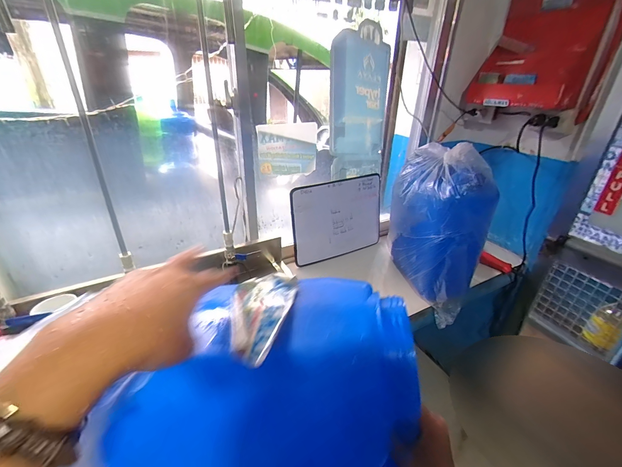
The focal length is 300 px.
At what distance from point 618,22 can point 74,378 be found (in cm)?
136.0

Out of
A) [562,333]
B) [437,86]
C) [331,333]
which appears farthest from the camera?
[562,333]

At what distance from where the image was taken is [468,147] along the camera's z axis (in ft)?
2.65

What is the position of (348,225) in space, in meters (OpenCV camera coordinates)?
(0.143, -0.030, 1.142)

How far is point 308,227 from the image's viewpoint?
105.2 cm

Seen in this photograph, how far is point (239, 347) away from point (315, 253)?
841 mm

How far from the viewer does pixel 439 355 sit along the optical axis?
1708 mm

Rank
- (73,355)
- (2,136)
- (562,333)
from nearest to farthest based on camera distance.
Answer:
(73,355) → (2,136) → (562,333)

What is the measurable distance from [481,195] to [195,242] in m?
0.84

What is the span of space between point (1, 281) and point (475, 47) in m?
1.59

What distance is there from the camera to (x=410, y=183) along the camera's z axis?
2.973 feet

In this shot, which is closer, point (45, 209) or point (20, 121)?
point (20, 121)

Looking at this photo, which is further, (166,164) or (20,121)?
(166,164)

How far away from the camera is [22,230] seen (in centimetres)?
74.0

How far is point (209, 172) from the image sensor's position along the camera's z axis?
8.387 ft

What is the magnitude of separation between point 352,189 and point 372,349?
2.977ft

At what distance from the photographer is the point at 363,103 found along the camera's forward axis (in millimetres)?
981

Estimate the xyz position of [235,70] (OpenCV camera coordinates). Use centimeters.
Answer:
(-19.4, -42.0, 76.8)

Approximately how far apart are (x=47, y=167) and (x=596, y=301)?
2535 millimetres

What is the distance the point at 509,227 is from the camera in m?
1.17

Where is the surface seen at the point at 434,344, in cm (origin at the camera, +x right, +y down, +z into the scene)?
(70.4, 63.3, 170.1)

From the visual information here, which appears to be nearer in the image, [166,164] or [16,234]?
[16,234]

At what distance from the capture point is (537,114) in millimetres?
974
